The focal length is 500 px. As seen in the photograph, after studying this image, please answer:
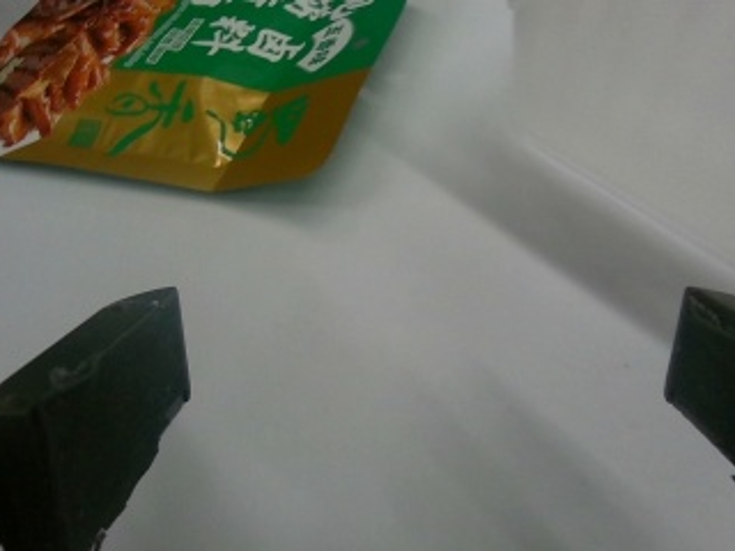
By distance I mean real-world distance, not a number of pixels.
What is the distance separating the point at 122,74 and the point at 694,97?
0.746ft

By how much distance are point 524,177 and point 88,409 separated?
16.3 cm

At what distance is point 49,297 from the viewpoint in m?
0.177

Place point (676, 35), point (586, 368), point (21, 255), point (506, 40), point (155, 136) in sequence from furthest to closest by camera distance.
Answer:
point (506, 40) → point (155, 136) → point (21, 255) → point (586, 368) → point (676, 35)

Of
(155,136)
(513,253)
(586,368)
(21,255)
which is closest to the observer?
(586,368)

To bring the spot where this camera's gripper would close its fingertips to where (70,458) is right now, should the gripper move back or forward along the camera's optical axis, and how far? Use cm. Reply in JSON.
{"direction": "back", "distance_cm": 5.2}

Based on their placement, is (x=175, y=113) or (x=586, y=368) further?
(x=175, y=113)

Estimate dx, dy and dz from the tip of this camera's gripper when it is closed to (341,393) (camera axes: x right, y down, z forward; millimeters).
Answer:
(-20, 28, 33)

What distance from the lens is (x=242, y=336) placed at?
0.523 feet

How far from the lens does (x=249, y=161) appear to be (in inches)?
7.51

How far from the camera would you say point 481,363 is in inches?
5.71

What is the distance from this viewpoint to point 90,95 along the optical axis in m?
0.228

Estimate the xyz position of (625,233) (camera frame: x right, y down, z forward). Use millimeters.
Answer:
(87, -14, 165)

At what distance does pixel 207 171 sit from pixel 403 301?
9.7cm

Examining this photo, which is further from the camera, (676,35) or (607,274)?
(607,274)

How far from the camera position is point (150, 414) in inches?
3.03

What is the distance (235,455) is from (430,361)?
0.061m

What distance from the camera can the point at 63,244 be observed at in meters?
0.191

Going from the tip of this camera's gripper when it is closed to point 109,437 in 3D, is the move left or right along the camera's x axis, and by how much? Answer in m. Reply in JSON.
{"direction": "left", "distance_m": 0.047}

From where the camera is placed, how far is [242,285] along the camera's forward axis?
171 mm

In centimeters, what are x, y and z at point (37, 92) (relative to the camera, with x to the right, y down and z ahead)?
(-15.2, -8.5, 23.4)

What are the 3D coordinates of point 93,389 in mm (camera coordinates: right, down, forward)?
(-35, 14, 64)

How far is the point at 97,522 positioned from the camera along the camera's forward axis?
2.56 inches

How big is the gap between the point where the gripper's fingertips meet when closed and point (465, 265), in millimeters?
58

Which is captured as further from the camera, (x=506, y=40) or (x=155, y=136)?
(x=506, y=40)

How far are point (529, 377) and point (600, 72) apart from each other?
92 millimetres

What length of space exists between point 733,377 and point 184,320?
147 millimetres
